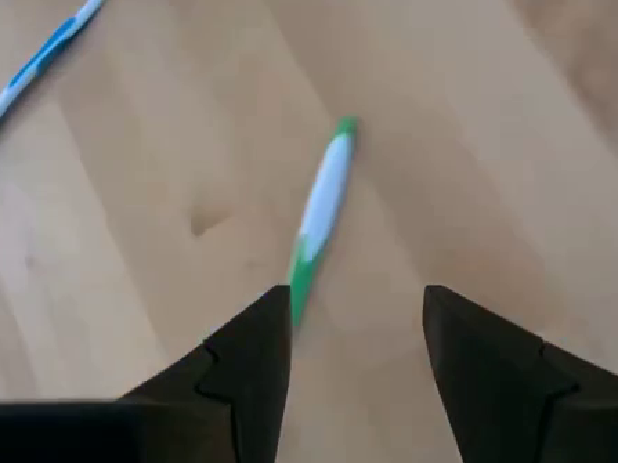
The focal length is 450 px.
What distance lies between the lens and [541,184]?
7.21 inches

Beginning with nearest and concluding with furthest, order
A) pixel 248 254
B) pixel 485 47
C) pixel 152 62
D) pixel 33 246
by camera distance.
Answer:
pixel 485 47 → pixel 248 254 → pixel 152 62 → pixel 33 246

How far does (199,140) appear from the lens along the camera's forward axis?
0.241 metres

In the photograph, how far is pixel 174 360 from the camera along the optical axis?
0.242 meters

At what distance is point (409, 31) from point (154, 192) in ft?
0.514

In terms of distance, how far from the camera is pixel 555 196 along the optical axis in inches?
7.13

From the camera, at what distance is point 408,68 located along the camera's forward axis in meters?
0.204

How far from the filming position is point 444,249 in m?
0.196

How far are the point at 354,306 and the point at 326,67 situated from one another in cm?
11.6

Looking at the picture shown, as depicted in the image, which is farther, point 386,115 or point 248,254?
point 248,254

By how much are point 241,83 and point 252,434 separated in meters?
0.199

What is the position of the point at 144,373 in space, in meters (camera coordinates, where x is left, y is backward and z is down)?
(0.090, -0.248, 0.078)

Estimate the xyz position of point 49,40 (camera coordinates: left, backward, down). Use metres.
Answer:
(0.157, -0.271, -0.115)

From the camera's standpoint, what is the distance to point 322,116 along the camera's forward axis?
0.712ft

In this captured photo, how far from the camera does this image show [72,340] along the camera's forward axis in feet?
0.874

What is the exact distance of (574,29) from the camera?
0.180 metres

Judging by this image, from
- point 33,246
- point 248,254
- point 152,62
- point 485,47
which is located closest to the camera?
point 485,47

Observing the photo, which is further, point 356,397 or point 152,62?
point 152,62

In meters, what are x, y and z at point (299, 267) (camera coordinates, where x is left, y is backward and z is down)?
(0.004, -0.216, 0.017)

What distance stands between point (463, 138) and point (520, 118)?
0.024 metres

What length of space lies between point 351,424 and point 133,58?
229 millimetres
